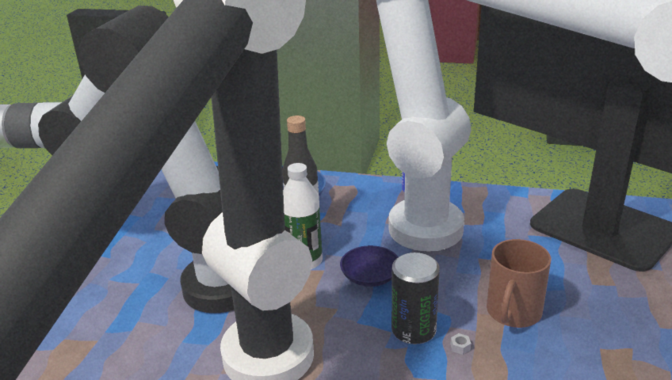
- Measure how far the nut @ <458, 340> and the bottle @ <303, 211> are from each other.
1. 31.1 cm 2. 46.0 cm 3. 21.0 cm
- 1
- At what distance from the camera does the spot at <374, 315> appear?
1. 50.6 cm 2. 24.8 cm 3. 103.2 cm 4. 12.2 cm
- 3
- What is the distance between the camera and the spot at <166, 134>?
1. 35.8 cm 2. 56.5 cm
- 2
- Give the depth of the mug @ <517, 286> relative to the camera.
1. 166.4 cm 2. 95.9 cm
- 2
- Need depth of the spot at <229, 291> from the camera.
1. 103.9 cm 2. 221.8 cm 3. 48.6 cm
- 1
